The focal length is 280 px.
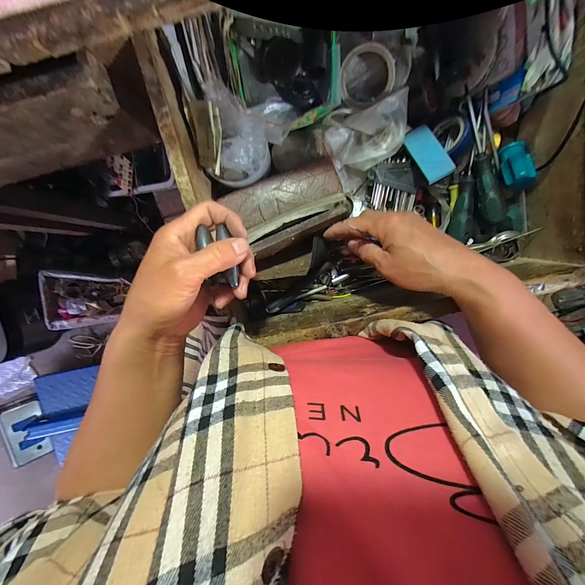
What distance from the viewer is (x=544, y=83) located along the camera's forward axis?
0.274 metres

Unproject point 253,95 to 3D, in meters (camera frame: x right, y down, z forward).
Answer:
(-0.043, -0.217, 0.310)

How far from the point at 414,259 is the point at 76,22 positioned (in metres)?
0.289

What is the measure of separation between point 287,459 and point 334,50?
1.234 ft

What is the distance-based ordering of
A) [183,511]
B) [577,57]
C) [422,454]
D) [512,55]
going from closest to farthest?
[183,511] < [422,454] < [577,57] < [512,55]

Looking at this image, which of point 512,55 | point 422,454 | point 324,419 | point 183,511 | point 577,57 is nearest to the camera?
point 183,511

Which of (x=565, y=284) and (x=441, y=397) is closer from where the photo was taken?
(x=441, y=397)

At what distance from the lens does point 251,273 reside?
0.799 ft

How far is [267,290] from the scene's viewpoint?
15.07 inches

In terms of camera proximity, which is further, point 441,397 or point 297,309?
point 297,309

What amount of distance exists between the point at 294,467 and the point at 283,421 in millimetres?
27

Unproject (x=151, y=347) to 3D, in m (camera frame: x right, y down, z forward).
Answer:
(-0.116, 0.045, 0.231)

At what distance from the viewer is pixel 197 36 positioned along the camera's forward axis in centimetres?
27.7

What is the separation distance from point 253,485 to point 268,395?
5.2cm

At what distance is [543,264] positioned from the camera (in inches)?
12.62

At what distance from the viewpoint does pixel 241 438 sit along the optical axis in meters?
0.165

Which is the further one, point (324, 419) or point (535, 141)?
point (535, 141)

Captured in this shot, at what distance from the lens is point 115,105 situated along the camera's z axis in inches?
11.26

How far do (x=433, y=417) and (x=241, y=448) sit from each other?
11.8 cm

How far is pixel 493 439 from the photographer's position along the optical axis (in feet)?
0.512

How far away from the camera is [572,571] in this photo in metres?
0.115

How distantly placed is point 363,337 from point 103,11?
31.8cm

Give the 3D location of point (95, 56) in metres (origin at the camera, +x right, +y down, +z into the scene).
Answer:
(-0.185, -0.222, 0.265)
